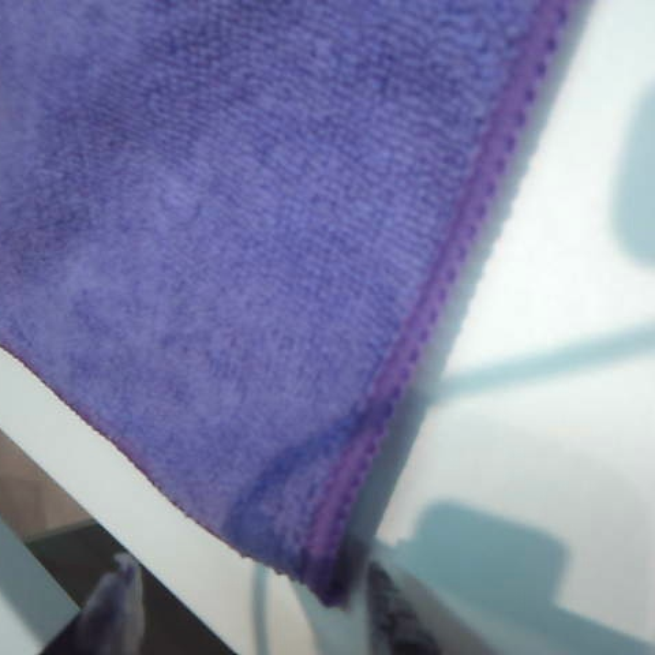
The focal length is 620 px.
Does the extended centerline of the gripper come within 2 centimetres of the purple cloth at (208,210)? Write 1 for yes and 0 for no.
Answer: 0
